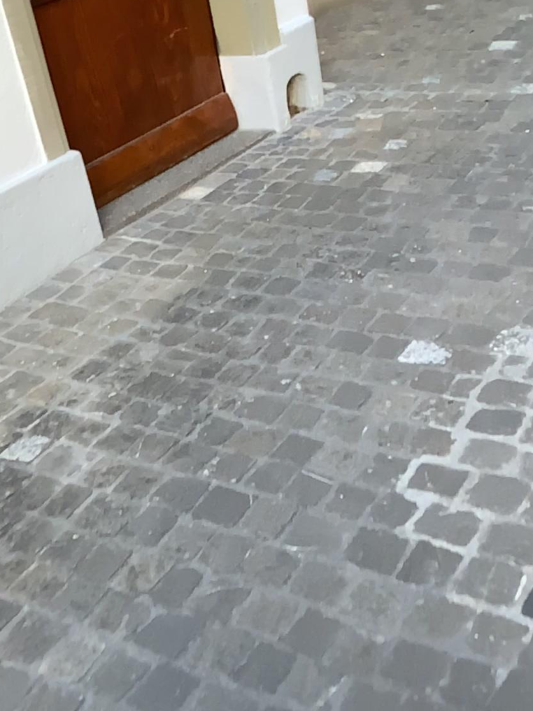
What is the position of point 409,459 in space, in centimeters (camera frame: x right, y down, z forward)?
(29, 21, 204)

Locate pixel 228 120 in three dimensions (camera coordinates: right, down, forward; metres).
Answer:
(-0.15, -0.94, 4.02)

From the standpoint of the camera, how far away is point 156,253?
3.12 meters

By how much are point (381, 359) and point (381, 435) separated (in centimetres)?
31

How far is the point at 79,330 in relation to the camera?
2.77 m

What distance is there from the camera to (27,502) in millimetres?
2132

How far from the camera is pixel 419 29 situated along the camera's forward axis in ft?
16.3

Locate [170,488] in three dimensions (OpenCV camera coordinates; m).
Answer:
(-0.20, 0.27, 2.09)

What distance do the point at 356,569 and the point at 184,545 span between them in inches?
13.5

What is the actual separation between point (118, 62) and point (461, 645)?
2.52 metres

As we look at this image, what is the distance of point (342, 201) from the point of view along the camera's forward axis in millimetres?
3245

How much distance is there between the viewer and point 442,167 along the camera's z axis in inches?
132

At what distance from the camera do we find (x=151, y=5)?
3595mm

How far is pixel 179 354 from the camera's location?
256 centimetres

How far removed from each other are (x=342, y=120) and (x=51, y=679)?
2.79m

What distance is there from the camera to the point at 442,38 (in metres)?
4.74
